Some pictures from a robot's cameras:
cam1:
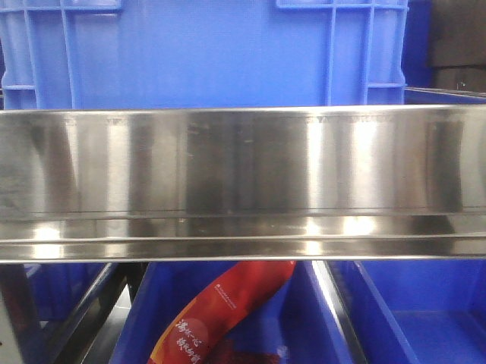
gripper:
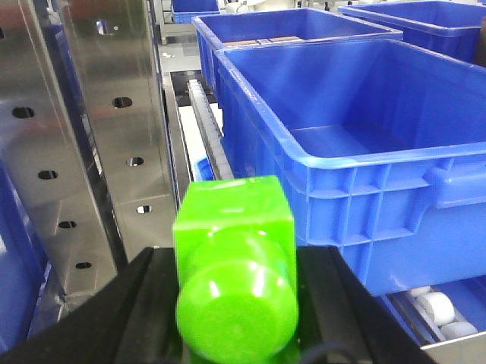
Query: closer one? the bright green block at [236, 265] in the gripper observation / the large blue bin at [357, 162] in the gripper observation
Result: The nearer to the camera, of the bright green block at [236, 265] in the gripper observation and the large blue bin at [357, 162] in the gripper observation, is the bright green block.
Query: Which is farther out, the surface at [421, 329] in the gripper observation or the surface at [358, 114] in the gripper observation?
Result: Of the surface at [421, 329] in the gripper observation and the surface at [358, 114] in the gripper observation, the more distant from the viewpoint is the surface at [358, 114] in the gripper observation.
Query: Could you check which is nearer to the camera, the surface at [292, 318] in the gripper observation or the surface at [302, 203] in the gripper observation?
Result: Between the surface at [292, 318] in the gripper observation and the surface at [302, 203] in the gripper observation, the one more in the foreground is the surface at [292, 318] in the gripper observation.
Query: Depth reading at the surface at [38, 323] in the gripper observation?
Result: The distance between the camera and the surface at [38, 323] in the gripper observation comes out to 37.1 centimetres.
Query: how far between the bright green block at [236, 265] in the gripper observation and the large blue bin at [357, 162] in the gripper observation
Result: A string stretched from the bright green block at [236, 265] in the gripper observation to the large blue bin at [357, 162] in the gripper observation would measure 20.3 centimetres.
